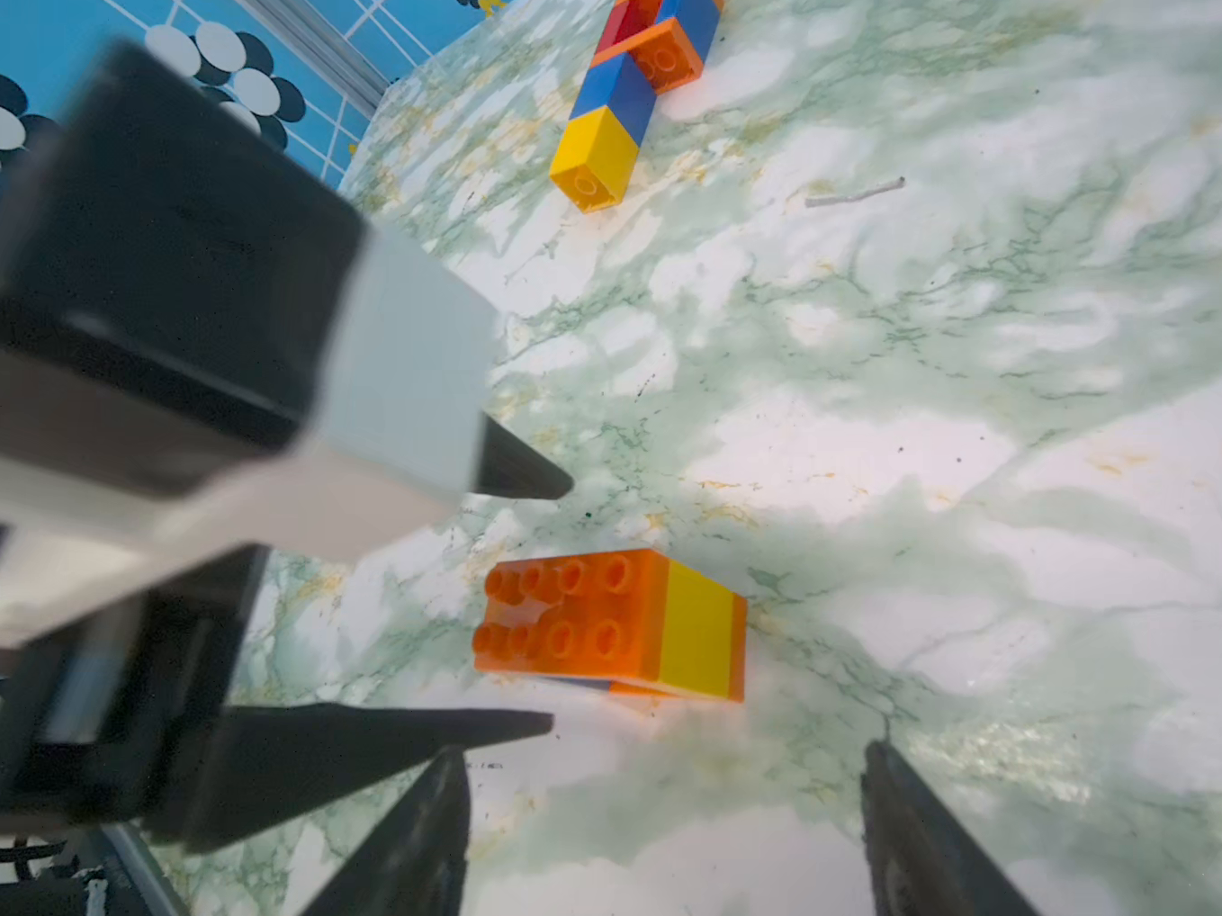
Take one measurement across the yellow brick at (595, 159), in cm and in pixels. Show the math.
True size ≈ 4.2 cm
Edges: (560, 145), (630, 173)
Size in the image = √((630 - 560)² + (173 - 145)²) = 75 px
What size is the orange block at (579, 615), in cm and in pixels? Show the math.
True size ≈ 8.2 cm
Edges: (487, 608), (744, 629)
Size in the image = √((744 - 487)² + (629 - 608)²) = 258 px
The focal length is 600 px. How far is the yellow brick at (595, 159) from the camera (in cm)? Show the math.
Depth = focal length · true size / size in the image = 600 · 4.2 / 75 = 33.6 cm
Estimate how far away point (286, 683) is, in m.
0.34
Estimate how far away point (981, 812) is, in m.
0.15
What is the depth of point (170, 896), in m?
0.33
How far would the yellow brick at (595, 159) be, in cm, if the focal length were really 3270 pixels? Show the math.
Depth = focal length · true size / size in the image = 3270 · 4.2 / 75 = 183.1 cm
